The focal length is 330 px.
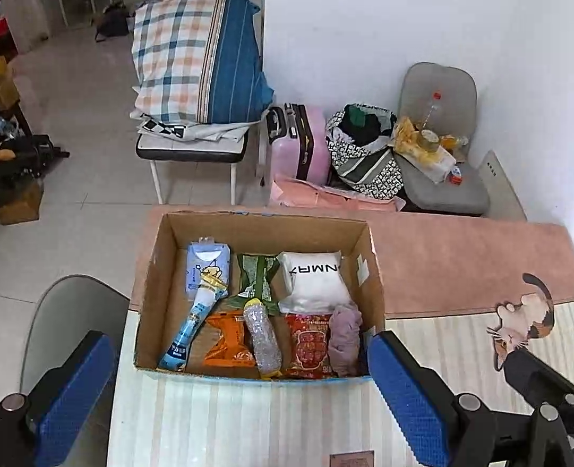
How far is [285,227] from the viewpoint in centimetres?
55.3

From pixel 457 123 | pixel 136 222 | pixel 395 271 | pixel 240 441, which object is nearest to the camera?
pixel 240 441

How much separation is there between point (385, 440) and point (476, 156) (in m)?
1.350

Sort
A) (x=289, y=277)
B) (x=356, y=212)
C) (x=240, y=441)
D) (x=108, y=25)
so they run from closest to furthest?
(x=240, y=441), (x=289, y=277), (x=356, y=212), (x=108, y=25)

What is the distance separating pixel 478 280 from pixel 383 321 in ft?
1.160

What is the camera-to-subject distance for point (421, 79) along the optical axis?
1.183 m

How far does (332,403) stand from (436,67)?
1.312m

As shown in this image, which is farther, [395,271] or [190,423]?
[395,271]

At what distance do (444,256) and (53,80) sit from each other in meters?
3.400

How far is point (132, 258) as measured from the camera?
54.11 inches

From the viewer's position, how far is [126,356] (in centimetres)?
47.5

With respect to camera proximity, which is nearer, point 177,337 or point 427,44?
point 177,337

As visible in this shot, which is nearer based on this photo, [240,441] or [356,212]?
[240,441]

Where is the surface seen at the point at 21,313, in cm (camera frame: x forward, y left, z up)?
(112.6, 123.8, -38.1)

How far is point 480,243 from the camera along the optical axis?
2.305 feet

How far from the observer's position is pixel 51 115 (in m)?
1.952

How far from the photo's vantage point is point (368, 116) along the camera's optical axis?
1.351m

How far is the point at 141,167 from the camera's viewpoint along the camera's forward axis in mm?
1696

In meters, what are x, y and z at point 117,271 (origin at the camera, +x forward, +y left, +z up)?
(1.329, 0.764, -0.172)

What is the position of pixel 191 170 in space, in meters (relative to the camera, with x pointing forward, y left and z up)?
(1.714, 0.517, 0.348)

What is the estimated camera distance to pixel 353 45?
1126mm

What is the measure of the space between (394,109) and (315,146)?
1.639 ft

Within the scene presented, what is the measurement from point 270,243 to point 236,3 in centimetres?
109.6
